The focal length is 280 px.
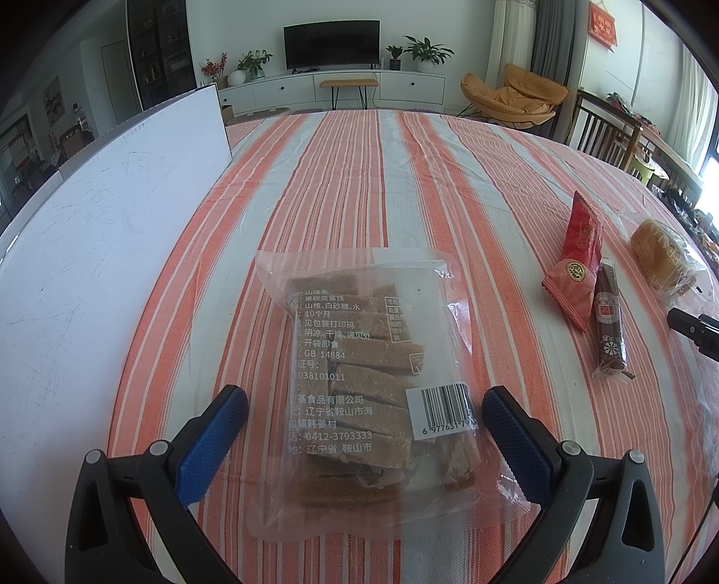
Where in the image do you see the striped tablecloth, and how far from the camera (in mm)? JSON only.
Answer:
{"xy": [351, 180], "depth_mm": 217}

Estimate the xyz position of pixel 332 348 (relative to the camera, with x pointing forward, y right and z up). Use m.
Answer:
(0.100, -0.011, -0.015)

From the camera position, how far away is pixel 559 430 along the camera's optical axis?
0.320ft

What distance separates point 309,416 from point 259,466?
0.038m

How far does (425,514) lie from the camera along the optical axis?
0.238ft

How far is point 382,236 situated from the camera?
17.2cm

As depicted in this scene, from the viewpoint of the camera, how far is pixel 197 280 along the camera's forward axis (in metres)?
0.152

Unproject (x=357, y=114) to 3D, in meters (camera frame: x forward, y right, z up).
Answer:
(0.354, -0.009, 0.299)

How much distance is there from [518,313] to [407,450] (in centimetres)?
10.2

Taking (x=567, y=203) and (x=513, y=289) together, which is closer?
(x=513, y=289)

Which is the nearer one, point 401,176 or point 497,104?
point 401,176

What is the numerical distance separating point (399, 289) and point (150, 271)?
0.528 feet

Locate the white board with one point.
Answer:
(104, 252)

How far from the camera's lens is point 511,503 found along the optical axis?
0.078 m

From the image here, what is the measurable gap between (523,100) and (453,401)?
2193 mm

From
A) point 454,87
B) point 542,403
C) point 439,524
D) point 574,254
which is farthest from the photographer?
point 454,87

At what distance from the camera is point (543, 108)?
1155 mm

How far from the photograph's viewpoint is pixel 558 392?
109 mm

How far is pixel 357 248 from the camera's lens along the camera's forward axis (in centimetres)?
16.5
